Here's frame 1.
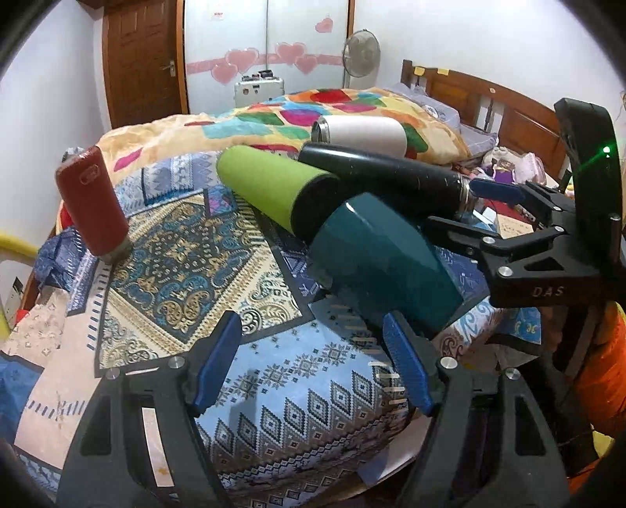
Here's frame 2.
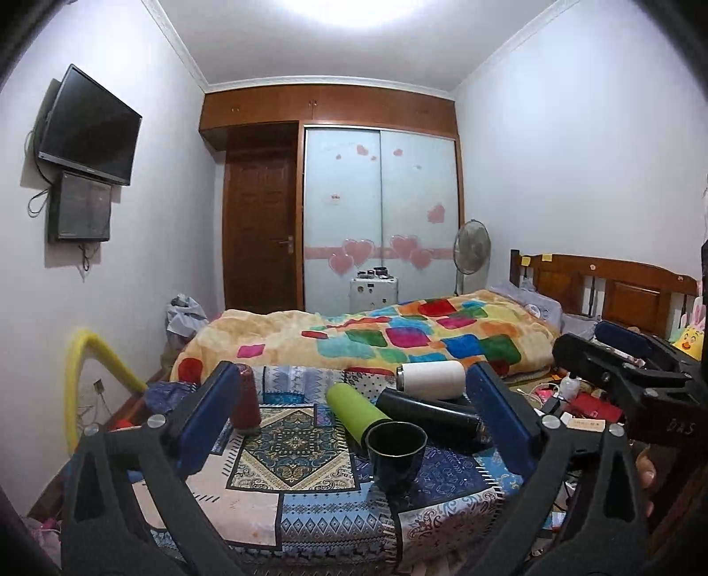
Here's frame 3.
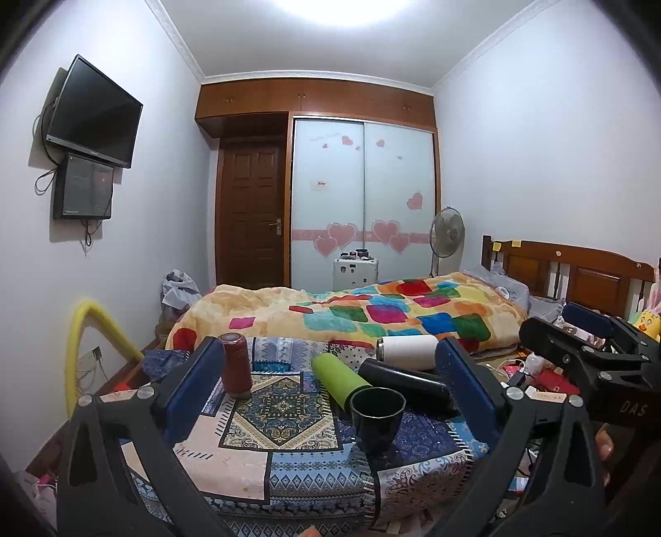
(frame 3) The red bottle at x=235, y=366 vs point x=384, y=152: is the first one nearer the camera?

Yes

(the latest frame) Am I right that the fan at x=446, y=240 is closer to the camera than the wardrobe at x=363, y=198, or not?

Yes

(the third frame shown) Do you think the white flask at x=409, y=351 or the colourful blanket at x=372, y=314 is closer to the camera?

The white flask, it seems.

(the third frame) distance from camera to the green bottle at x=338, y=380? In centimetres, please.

Depth: 41.5 cm.

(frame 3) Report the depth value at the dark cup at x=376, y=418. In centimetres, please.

I'd estimate 26.2 cm.

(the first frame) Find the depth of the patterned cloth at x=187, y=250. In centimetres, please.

21.8 cm from the camera.

